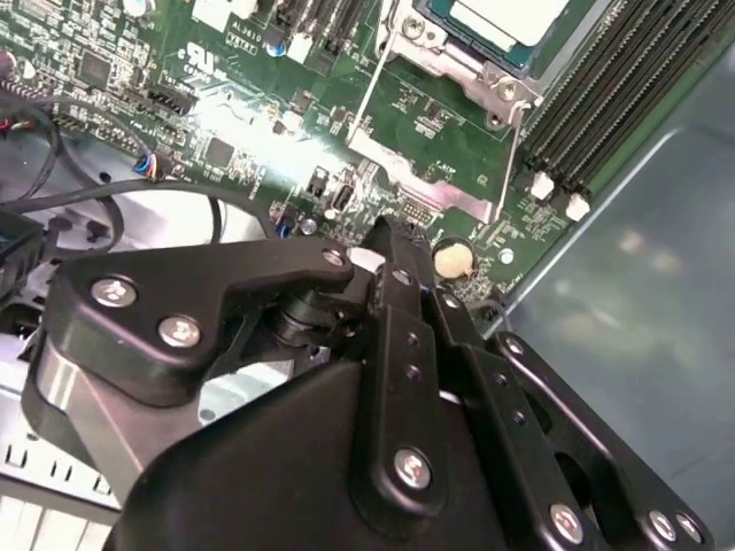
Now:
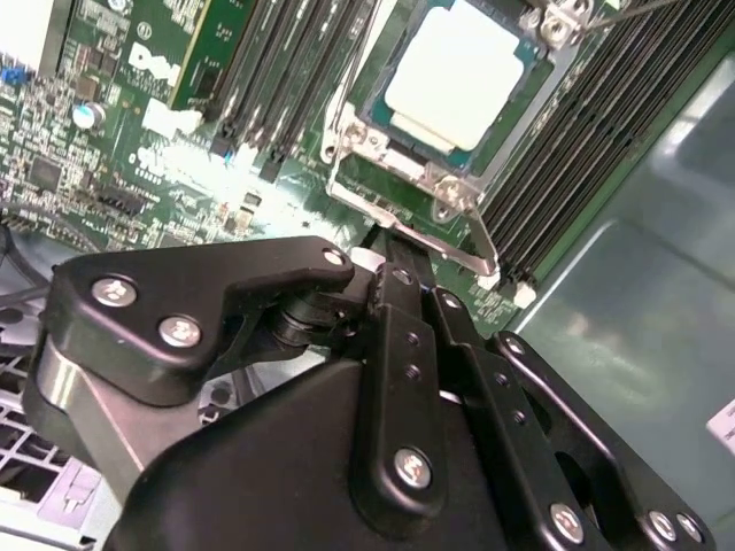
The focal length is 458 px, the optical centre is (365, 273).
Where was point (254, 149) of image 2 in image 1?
[308, 40]
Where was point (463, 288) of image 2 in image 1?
[512, 202]
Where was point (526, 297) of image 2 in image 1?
[578, 210]
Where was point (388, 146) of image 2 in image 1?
[446, 41]
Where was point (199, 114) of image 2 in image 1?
[252, 1]
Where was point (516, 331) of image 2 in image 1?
[564, 248]
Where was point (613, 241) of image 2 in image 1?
[678, 149]
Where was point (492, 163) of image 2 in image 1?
[552, 64]
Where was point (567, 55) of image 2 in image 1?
out of view
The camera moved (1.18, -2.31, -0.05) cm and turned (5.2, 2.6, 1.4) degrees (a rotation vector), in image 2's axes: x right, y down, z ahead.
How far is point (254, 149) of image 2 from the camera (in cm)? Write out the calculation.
Same point in image 1: (308, 40)
Lens distortion: small
Corrected for the turn = (308, 40) rotated by (-5.2, -2.6, -1.4) degrees = (284, 90)
Parallax in y = 90 − 149 = -59 px
Pixels from centre = 90 − 273 = -183 px
Depth = (focal length × move down − pixels from centre × move ahead) ÷ parallax = (458 × (-2.31) − (-183) × (-0.05)) ÷ (-59) = (-1057.98 − 9.15) ÷ (-59) = -1067.13 ÷ (-59) = 18.1 cm
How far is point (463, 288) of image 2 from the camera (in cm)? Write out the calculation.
Same point in image 1: (512, 202)
Lens distortion: small
Corrected for the turn = (512, 202) rotated by (-5.2, -2.6, -1.4) degrees = (487, 242)
Parallax in y = 242 − 288 = -46 px
Pixels from centre = 242 − 273 = -31 px
Depth = (focal length × move down − pixels from centre × move ahead) ÷ parallax = (458 × (-2.31) − (-31) × (-0.05)) ÷ (-46) = (-1057.98 − 1.55) ÷ (-46) = -1059.53 ÷ (-46) = 23.0 cm
